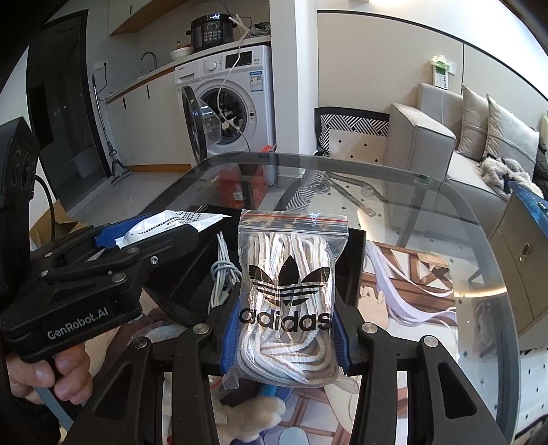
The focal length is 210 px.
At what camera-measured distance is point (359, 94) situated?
1.194m

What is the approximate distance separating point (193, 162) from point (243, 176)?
1185mm

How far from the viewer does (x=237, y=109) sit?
1.021 metres

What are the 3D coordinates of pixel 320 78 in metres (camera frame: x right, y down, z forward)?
(0.311, -1.025, 1.225)

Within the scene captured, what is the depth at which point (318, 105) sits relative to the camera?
1.352 m

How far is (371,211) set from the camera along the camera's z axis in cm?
37.1

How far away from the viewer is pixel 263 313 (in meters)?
0.095

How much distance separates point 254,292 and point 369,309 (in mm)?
152

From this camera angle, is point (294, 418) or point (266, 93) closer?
point (294, 418)

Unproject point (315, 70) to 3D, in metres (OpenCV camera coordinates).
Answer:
(0.254, -1.007, 1.121)

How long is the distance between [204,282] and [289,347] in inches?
7.02

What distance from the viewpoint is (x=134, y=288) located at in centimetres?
7.2

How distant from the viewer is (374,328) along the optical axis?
0.072 meters

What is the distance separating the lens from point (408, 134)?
688 millimetres

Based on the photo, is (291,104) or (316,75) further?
(316,75)

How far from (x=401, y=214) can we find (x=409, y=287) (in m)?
0.195

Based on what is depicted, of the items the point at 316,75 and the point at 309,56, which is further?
the point at 316,75
